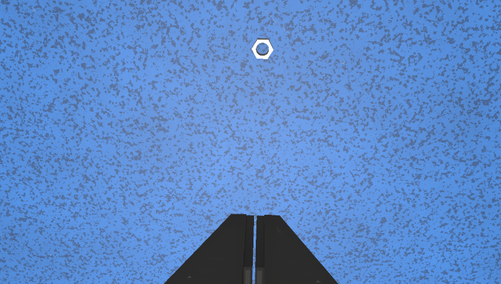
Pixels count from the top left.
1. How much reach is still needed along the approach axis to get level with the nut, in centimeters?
11.3
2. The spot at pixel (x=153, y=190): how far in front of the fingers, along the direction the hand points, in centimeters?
11.4
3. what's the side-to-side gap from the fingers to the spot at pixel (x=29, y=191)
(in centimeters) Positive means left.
+14.6
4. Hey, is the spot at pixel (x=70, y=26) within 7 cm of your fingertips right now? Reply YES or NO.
NO
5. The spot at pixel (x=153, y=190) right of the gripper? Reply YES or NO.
NO
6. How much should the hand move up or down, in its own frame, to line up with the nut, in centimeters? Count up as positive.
+2.1
